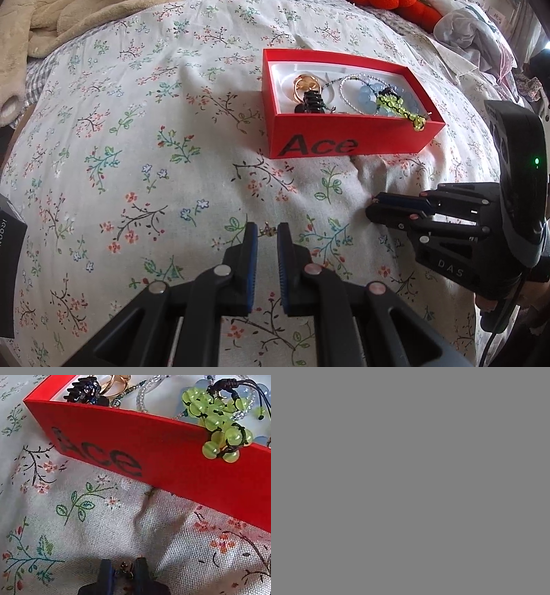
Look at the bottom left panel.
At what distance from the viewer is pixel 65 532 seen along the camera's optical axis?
131 millimetres

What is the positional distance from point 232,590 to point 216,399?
86 millimetres

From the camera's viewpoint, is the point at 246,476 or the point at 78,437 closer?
the point at 246,476

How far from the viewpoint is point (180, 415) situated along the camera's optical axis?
11.0 centimetres

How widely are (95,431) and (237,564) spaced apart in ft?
0.321

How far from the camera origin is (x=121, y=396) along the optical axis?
0.139 m

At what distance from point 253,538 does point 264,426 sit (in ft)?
0.184

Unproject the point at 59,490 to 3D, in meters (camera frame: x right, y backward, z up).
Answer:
(-0.051, -0.149, -0.003)

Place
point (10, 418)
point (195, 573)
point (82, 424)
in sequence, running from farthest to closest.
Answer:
1. point (10, 418)
2. point (82, 424)
3. point (195, 573)

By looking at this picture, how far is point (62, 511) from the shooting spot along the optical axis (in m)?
0.139

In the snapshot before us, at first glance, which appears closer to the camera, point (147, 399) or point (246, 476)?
point (246, 476)

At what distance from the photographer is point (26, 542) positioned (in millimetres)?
129

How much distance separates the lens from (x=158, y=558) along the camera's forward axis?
10.8 cm

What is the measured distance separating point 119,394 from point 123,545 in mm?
93

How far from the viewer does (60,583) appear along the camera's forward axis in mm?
113

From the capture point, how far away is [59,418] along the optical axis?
12.5 centimetres

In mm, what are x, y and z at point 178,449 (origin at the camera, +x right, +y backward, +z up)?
(18, -96, 15)

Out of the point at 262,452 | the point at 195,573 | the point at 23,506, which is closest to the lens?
the point at 262,452

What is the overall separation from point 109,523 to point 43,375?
230 millimetres

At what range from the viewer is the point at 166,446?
9.9cm

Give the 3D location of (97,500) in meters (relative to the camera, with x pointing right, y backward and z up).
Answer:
(-0.023, -0.139, -0.010)

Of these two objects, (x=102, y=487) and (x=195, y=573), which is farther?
(x=102, y=487)

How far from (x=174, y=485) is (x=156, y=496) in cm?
1.4
